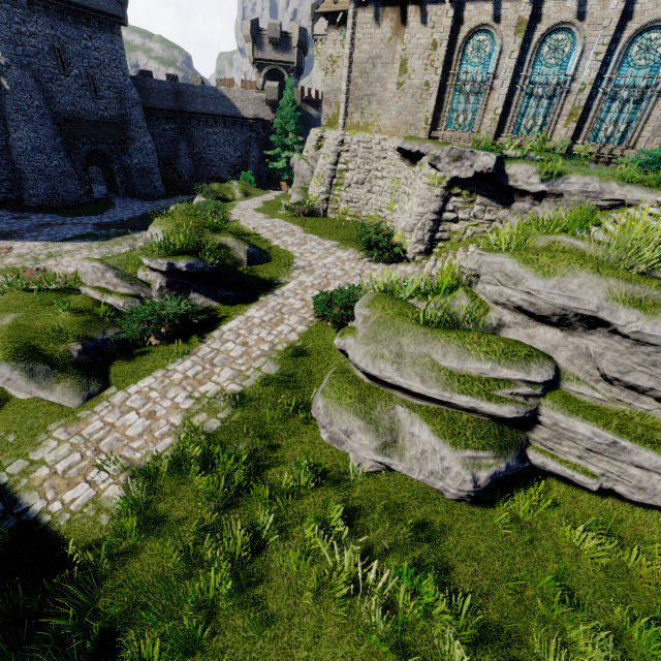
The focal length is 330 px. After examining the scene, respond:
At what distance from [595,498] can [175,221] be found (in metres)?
13.3

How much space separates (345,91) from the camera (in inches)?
690

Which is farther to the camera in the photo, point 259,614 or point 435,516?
point 435,516

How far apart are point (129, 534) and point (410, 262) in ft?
39.2

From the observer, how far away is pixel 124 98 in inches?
1228

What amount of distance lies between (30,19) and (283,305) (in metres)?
33.5

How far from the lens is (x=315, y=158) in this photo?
21000mm

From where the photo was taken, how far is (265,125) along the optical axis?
3838cm

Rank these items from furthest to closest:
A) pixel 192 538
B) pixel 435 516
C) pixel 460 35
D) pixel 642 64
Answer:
1. pixel 460 35
2. pixel 642 64
3. pixel 435 516
4. pixel 192 538

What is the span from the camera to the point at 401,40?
15617 millimetres

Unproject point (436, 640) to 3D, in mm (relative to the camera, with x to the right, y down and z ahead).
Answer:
(1351, 3962, 4219)

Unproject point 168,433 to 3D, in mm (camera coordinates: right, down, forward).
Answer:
(-3104, 1974, 6348)

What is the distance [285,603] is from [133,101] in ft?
138

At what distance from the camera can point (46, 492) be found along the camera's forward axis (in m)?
5.32

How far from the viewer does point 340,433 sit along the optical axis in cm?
540

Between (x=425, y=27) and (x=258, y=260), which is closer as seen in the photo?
(x=258, y=260)

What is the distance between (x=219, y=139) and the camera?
128 feet

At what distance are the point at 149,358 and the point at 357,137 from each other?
16103 mm

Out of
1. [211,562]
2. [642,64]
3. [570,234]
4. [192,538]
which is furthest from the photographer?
[642,64]

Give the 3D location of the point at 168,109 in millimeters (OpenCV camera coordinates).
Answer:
(-17729, -24186, 36250)

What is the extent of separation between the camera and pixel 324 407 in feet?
18.2

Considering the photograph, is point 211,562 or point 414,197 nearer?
point 211,562

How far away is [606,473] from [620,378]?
147cm
